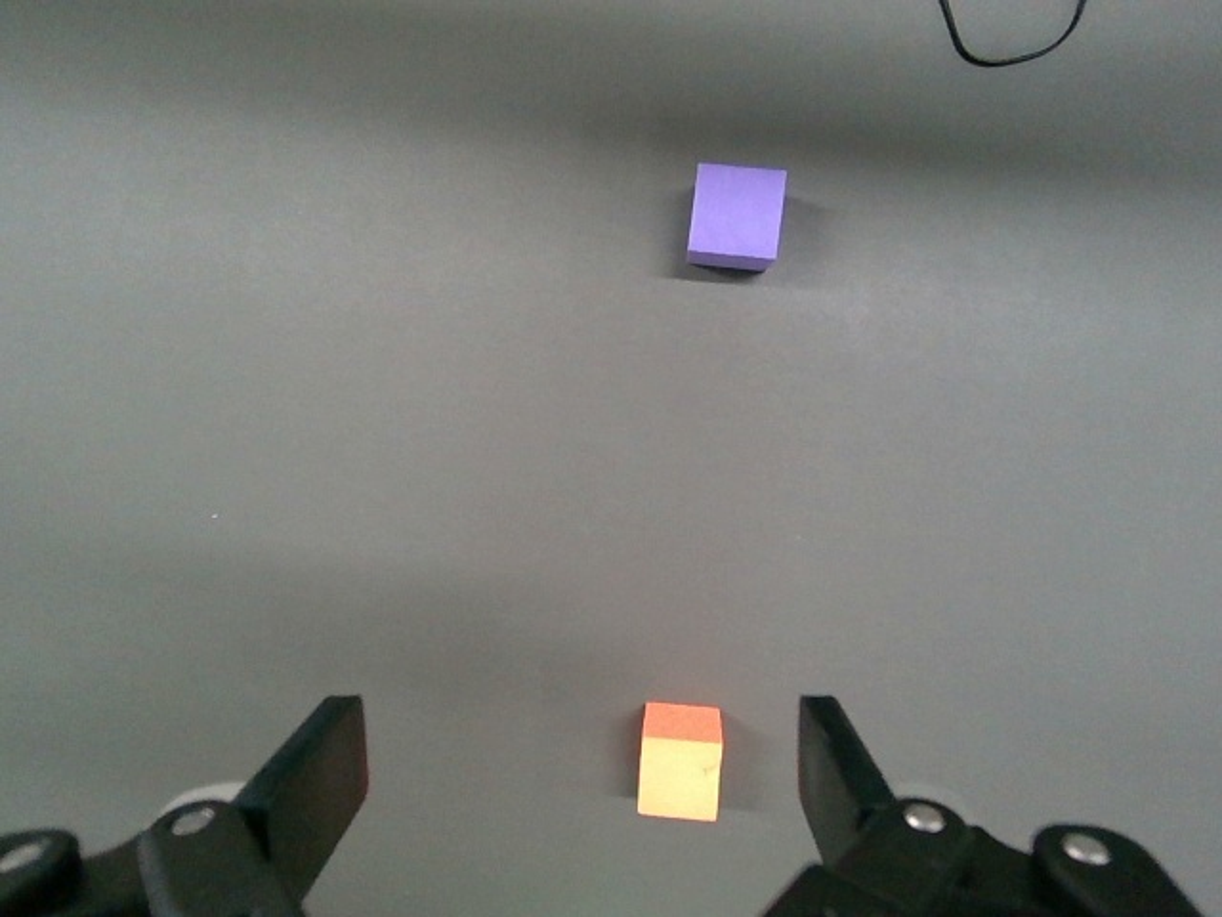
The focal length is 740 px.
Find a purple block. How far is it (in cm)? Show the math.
Location: (739, 201)
Opposite edges: (731, 266), (741, 167)
Apparent size = √((741 - 731)² + (266 - 167)²) = 100 px
Real size ≈ 6.7 cm
Depth = focal length × real size / apparent size = 740 × 6.7 / 100 = 49.6 cm
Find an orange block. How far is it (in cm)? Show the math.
Location: (680, 736)
Opposite edges: (677, 819), (685, 706)
Apparent size = √((685 - 677)² + (819 - 706)²) = 113 px
Real size ≈ 8.3 cm
Depth = focal length × real size / apparent size = 740 × 8.3 / 113 = 54.4 cm
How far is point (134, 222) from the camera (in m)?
0.608
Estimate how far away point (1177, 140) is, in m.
0.531
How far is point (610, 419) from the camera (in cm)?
58.9
